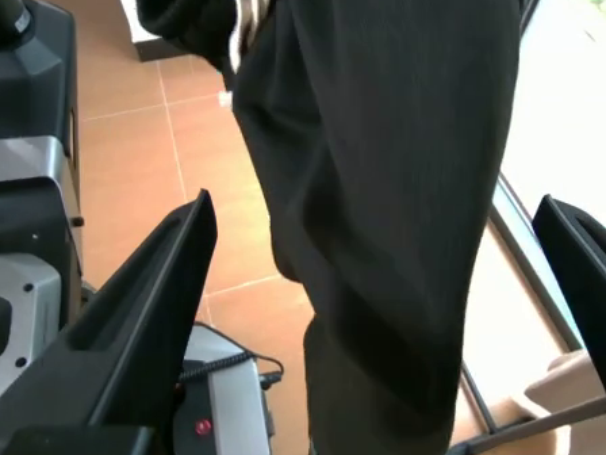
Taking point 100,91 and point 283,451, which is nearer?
point 283,451

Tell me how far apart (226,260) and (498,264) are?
2.922 feet

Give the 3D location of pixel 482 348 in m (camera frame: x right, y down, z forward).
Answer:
(0.535, 0.361, 1.251)

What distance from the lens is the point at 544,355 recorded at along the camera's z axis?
1242 millimetres

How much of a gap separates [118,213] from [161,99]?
1.773 feet

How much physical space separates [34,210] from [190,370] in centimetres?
66.5

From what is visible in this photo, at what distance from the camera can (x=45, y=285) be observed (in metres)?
0.38

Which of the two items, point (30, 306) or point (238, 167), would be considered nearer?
point (30, 306)

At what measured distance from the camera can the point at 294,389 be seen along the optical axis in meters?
1.21

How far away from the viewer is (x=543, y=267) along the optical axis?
1.34 m

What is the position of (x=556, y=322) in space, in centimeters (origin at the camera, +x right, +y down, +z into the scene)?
(79.4, 29.9, 129.1)

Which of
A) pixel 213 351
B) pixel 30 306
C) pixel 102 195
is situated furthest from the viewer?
pixel 102 195

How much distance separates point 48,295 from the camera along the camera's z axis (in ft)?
1.24

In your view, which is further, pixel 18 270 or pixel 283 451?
pixel 283 451

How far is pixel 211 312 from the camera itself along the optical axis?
133.4 centimetres

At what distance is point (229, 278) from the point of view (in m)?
1.39

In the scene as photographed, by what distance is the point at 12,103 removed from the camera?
0.46 meters

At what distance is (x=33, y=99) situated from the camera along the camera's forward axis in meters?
0.47

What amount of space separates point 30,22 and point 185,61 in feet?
4.89

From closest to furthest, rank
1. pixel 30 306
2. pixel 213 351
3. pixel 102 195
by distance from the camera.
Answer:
pixel 30 306
pixel 213 351
pixel 102 195

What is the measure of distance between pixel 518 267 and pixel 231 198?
1.00m

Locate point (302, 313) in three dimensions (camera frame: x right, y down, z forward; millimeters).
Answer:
(0, 259, 1319)

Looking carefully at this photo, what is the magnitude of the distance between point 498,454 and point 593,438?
0.23 metres
